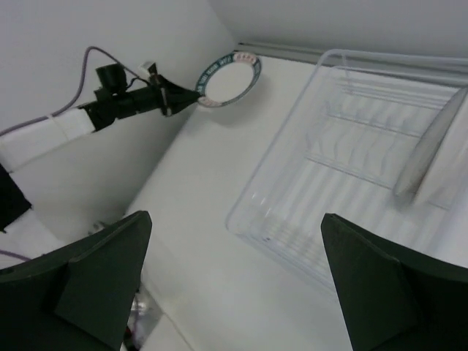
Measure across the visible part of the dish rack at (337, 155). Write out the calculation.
Actual size ≈ 48.6 cm
Edges: (305, 277), (434, 57)
Size in the image = √((434 − 305)² + (277 − 57)²) = 255 px
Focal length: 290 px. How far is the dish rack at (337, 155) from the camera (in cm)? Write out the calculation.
Distance from the camera = focal length × actual size ÷ size in the image = 290 × 48.6 ÷ 255 = 55.3 cm
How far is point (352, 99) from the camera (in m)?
0.618
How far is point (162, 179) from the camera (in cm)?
83.7
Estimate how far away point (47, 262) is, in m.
0.082
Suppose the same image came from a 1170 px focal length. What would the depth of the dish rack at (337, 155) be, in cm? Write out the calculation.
Distance from the camera = focal length × actual size ÷ size in the image = 1170 × 48.6 ÷ 255 = 223.0 cm
